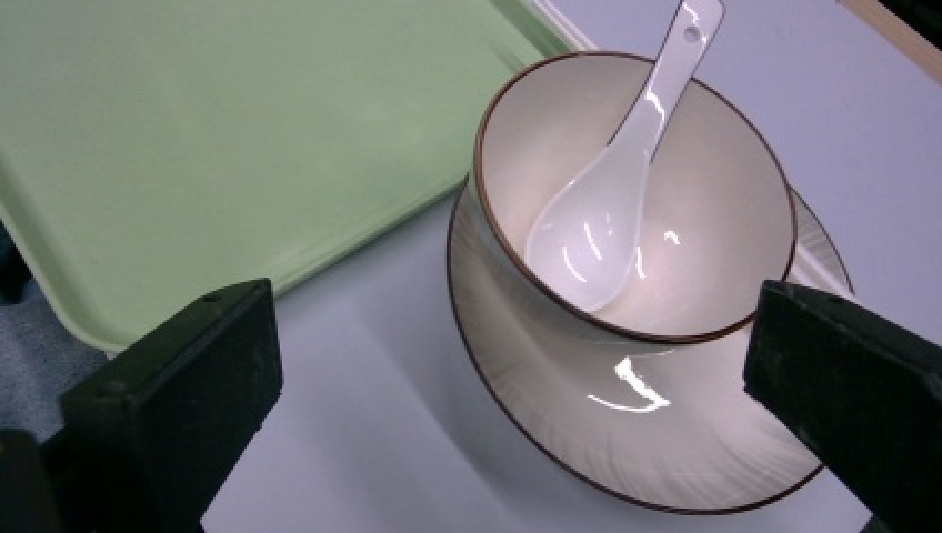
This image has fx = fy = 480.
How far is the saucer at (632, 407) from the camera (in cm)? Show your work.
Real size ≈ 14.9 cm
Opposite edges: (451, 298), (812, 476)
Size in the image = sqrt((812 - 451)^2 + (476 - 298)^2) = 402 px
Distance = focal length * real size / size in the image = 480 * 14.9 / 402 = 17.8 cm
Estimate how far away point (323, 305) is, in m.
0.199
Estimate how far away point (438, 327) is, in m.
0.204
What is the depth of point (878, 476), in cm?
6.6
